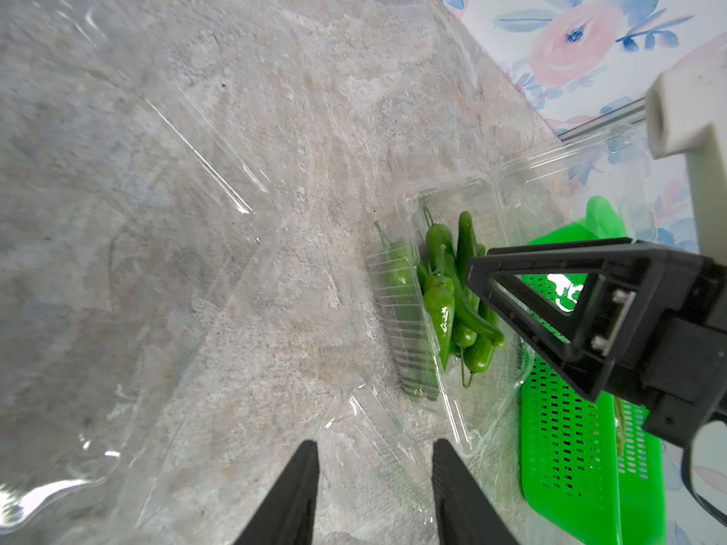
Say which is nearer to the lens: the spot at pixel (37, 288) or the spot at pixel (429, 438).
The spot at pixel (37, 288)
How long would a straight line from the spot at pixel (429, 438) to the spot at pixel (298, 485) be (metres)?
0.207 meters
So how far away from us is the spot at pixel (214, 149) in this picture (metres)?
0.170 meters
